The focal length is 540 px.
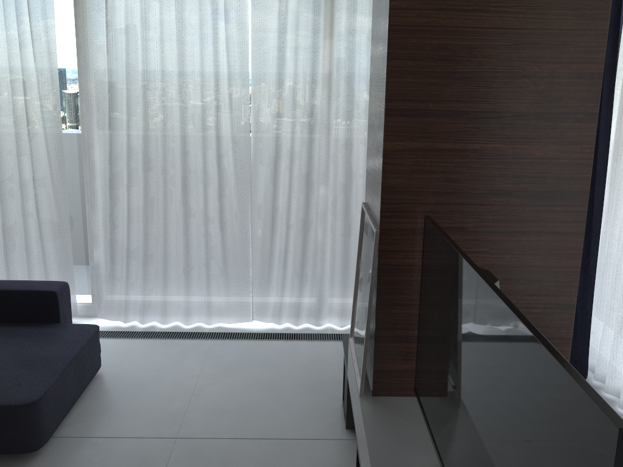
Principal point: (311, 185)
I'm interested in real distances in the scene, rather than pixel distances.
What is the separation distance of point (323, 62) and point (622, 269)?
2.20 m

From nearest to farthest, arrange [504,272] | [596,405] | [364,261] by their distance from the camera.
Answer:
[596,405] → [504,272] → [364,261]

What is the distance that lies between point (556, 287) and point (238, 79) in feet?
7.78

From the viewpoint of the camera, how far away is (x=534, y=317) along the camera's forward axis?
84.0 inches

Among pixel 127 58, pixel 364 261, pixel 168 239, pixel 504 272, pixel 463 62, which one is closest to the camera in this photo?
pixel 463 62

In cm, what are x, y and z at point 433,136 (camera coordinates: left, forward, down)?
(-45, 199, -18)

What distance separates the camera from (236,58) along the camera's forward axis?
11.8 ft

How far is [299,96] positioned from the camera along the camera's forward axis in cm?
364

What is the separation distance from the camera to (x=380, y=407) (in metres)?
2.12

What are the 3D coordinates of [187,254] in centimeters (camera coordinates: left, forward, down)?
(88, 378, 48)

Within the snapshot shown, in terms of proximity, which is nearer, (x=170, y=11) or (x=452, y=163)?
(x=452, y=163)

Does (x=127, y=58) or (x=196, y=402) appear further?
(x=127, y=58)

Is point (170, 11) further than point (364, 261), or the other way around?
point (170, 11)

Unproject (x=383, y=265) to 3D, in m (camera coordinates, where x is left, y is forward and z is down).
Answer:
(-0.28, 2.09, 0.31)

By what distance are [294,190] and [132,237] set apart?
1.19 metres

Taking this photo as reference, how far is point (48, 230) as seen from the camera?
12.5ft

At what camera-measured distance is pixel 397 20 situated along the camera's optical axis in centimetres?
192

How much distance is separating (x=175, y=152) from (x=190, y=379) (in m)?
1.50

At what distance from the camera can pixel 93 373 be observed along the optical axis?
3136 mm

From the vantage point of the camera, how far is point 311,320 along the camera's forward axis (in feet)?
12.9

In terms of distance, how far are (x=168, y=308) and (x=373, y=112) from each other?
2383 mm

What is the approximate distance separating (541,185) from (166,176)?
2503 mm

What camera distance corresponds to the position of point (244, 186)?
12.2 ft
